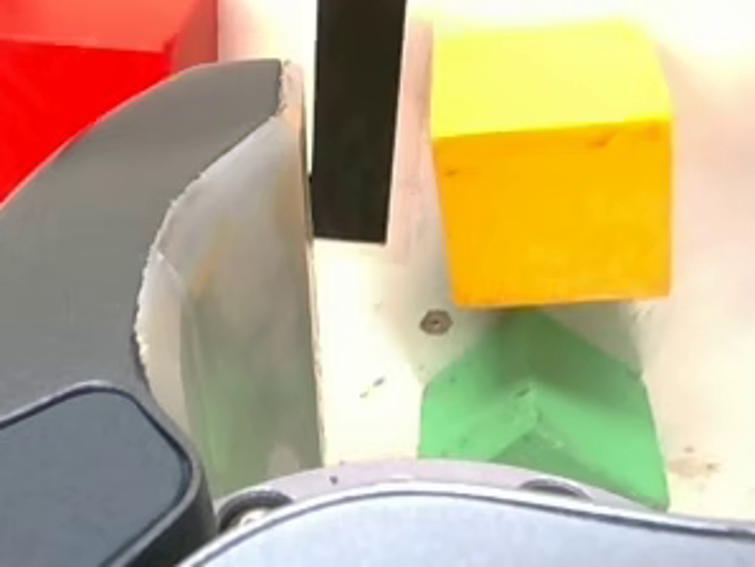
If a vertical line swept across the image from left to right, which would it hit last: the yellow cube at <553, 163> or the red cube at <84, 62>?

the yellow cube

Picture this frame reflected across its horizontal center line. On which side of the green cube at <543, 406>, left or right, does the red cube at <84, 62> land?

left

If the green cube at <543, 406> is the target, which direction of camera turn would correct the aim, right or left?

right

